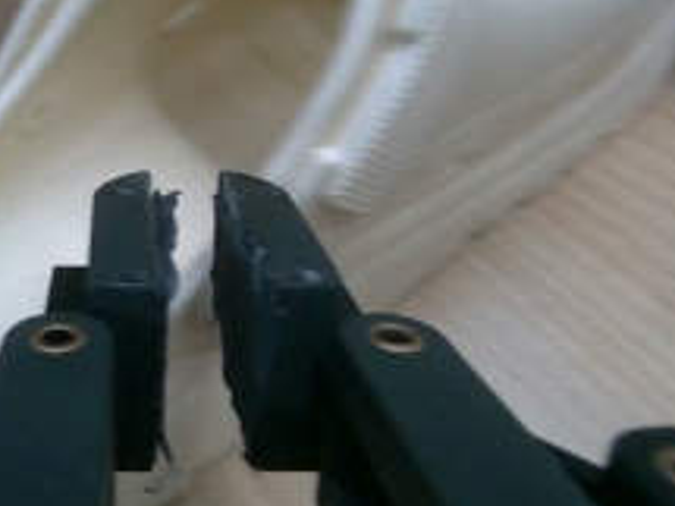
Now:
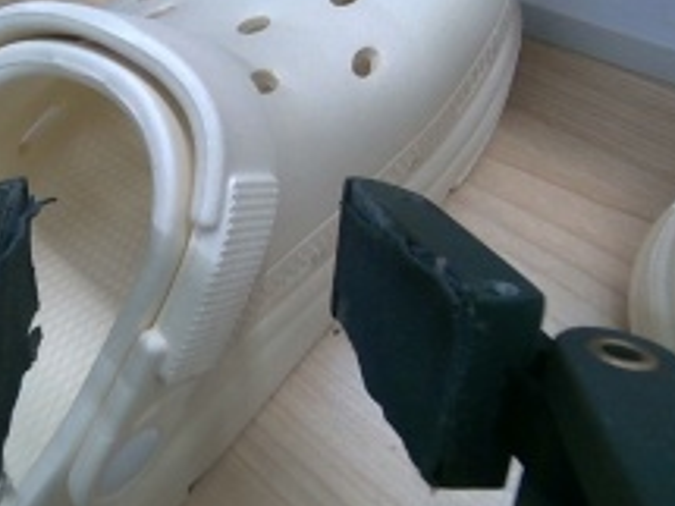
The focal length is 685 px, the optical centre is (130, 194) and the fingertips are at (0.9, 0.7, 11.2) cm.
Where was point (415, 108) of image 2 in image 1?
[597, 18]
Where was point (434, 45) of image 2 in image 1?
out of view
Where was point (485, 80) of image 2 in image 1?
[660, 25]
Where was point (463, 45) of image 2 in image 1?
out of view
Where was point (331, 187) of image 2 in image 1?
[505, 70]
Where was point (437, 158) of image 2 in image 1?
[597, 96]
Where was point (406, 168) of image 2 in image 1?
[569, 90]
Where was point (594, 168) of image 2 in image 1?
out of view
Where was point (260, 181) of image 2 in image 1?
[462, 15]
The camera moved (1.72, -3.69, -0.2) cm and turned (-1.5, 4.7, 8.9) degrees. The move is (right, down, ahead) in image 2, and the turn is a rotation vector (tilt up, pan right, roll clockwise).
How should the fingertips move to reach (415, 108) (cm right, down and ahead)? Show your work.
Match in image 1: (597, 18)
Lens distortion: small
Corrected for the turn = (597, 18) rotated by (1.5, -4.7, -8.9) degrees = (490, -55)
Parallax in y = -55 − 108 = -163 px
Pixels from centre = -55 − 194 = -249 px
Depth = (focal length × move down − pixels from centre × move ahead) / parallax = (685 × (-3.69) − (-249) × (-0.2)) / (-163) = (-2527.65 − 49.8) / (-163) = -2577.45 / (-163) = 15.8 cm
Right of the camera = (x − centre x) × depth / focal length = (415 − 130) × 15.8 / 685 = 6.6 cm
Down from the camera = (y − centre y) × depth / focal length = (108 − 194) × 15.8 / 685 = -2.0 cm
Offset = (right, down, depth) − fingertips = (6.6, -2.0, 15.8) − (0.9, 0.7, 11.2) = (5.7, -2.7, 4.6) cm
Would closing now pinch that exact spot? no
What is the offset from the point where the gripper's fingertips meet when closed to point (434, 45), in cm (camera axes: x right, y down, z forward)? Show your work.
Match in image 1: out of view, so can't triangulate
Estimated depth ≈ 15.4 cm
Right of the camera = (x − centre x) × depth / focal length = (434 − 130) × 15.4 / 685 = 6.8 cm
Down from the camera = (y − centre y) × depth / focal length = (45 − 194) × 15.4 / 685 = -3.3 cm
Offset = (right, down, depth) − fingertips = (6.8, -3.3, 15.4) − (0.9, 0.7, 11.2) = (5.9, -4.0, 4.2) cm
Would closing now pinch that exact spot? no
